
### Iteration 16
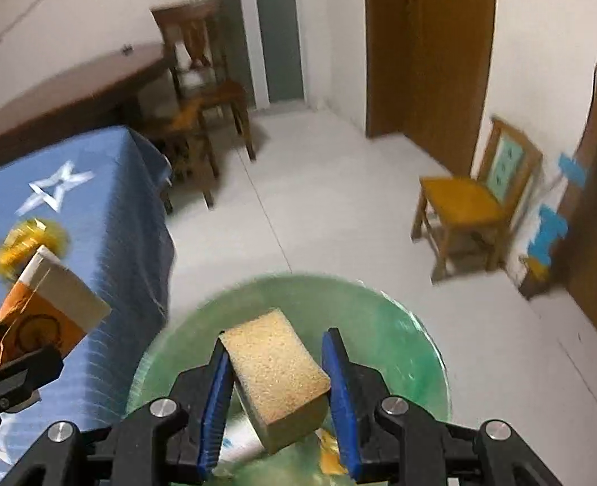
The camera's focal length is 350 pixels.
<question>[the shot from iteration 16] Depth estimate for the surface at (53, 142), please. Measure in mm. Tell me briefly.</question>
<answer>About 918 millimetres from the camera.</answer>
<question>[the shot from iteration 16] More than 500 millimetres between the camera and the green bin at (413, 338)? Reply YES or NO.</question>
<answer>NO</answer>

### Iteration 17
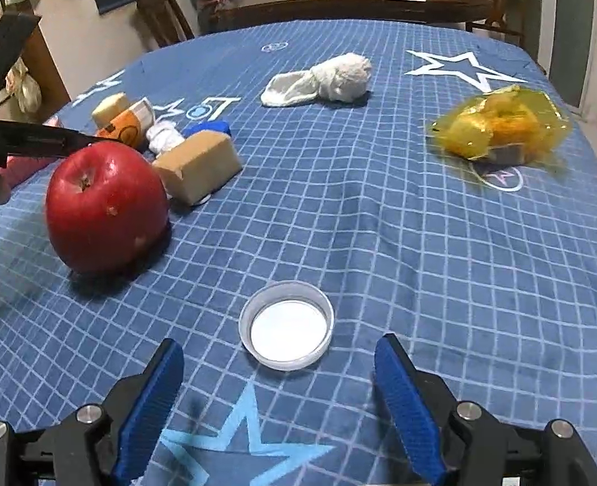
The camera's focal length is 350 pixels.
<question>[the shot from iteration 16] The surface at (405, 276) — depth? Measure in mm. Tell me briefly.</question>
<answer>Maybe 1189 millimetres.</answer>
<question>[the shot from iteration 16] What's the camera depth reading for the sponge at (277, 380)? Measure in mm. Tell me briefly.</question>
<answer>Close to 103 millimetres.</answer>

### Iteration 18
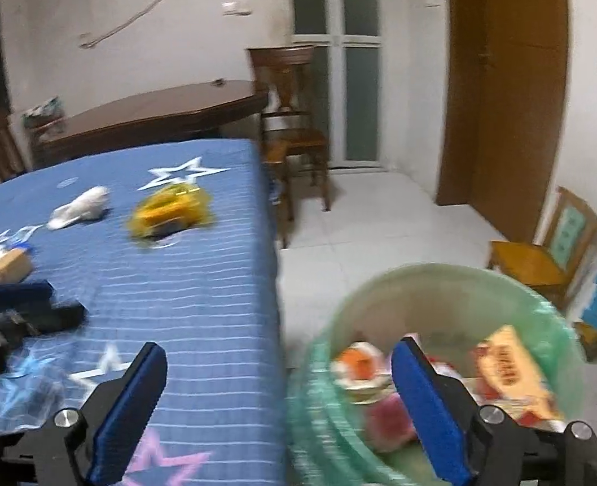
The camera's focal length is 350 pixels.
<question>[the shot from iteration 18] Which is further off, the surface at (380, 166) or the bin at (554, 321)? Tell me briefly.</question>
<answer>The more distant is the surface at (380, 166).</answer>
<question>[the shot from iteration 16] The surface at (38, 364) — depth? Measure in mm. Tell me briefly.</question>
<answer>The camera is 107 millimetres from the surface at (38, 364).</answer>

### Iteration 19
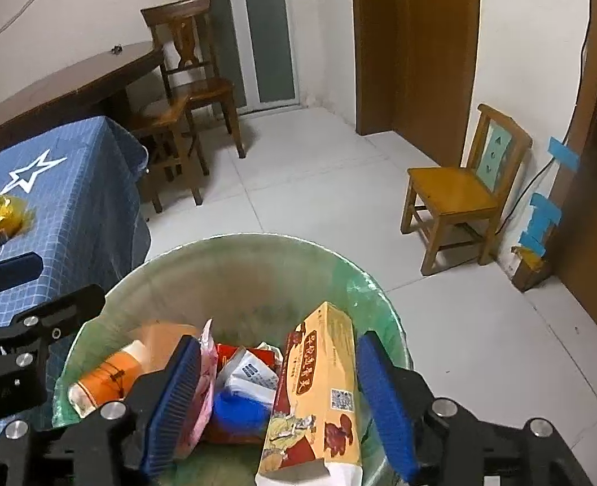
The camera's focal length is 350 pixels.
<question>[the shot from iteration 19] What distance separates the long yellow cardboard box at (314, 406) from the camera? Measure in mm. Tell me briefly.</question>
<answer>It's about 189 millimetres away.</answer>
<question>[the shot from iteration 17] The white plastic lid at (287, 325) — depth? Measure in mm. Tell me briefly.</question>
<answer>Roughly 151 millimetres.</answer>
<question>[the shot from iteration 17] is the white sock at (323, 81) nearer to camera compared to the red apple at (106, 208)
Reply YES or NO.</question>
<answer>NO</answer>
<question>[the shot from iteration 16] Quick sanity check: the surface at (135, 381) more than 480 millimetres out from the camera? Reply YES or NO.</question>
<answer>NO</answer>
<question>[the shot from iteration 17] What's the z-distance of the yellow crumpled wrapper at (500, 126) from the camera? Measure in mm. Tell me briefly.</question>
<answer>Roughly 195 millimetres.</answer>
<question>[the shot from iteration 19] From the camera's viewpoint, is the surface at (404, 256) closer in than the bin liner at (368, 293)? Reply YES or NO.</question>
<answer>NO</answer>
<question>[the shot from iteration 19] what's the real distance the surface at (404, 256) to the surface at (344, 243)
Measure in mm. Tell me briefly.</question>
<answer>It's about 231 millimetres.</answer>
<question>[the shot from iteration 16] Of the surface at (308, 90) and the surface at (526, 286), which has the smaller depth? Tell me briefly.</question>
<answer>The closer one is the surface at (526, 286).</answer>
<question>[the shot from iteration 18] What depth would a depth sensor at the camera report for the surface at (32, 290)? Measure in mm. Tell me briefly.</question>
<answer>It's roughly 181 millimetres from the lens.</answer>
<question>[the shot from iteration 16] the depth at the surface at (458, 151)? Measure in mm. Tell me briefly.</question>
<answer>1533 millimetres, roughly.</answer>
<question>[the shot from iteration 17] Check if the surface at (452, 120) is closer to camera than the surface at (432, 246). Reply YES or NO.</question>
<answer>NO</answer>
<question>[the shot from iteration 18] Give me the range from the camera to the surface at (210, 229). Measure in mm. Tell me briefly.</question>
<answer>The depth is 401 millimetres.</answer>
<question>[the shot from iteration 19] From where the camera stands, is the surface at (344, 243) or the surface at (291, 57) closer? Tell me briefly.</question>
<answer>The surface at (344, 243), it seems.</answer>
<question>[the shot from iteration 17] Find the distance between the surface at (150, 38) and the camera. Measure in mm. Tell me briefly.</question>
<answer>Close to 1635 millimetres.</answer>
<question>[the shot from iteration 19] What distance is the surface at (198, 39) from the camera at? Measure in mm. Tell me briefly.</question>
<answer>Maybe 1835 millimetres.</answer>
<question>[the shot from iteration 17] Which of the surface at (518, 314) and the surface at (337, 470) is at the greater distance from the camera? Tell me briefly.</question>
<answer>My answer is the surface at (518, 314).</answer>
